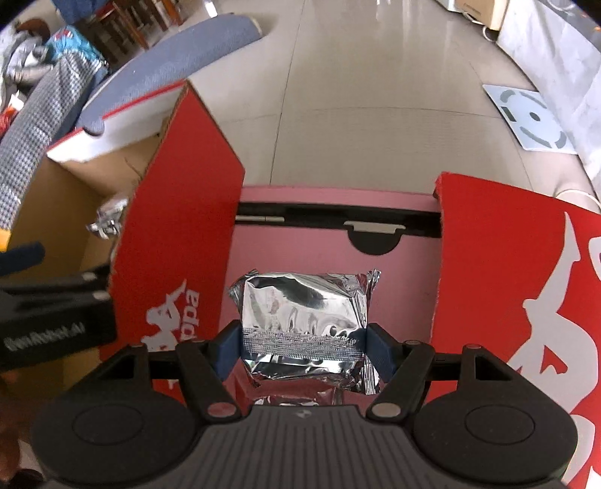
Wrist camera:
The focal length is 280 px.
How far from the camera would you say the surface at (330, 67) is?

Approximately 27.4 inches.

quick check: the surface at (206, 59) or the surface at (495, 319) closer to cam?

The surface at (495, 319), I think.

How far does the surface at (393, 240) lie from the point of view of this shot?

About 8.5 inches from the camera.

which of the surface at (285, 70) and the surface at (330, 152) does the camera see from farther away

The surface at (285, 70), it's more distant.

